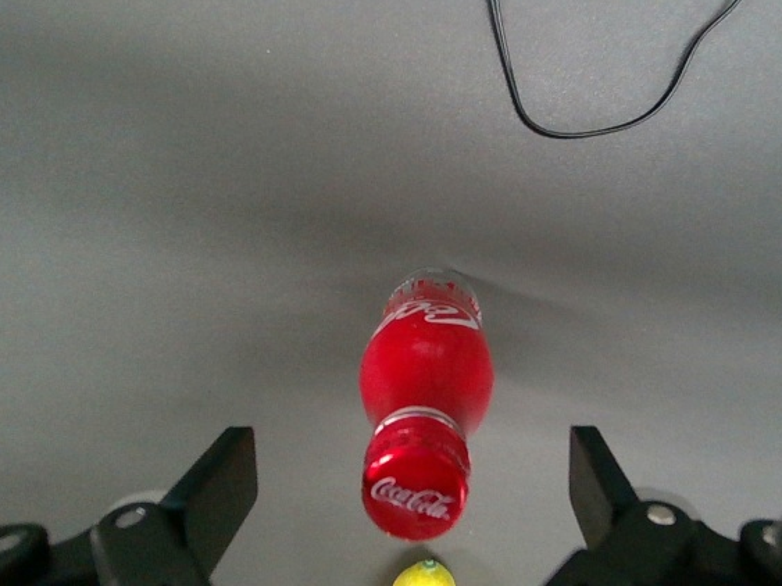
How far should the jaws open to grab the cap located at (416, 474) in mm?
26
Who is nearer to the camera, the cap located at (416, 474) or the bottle located at (425, 371)?
cap
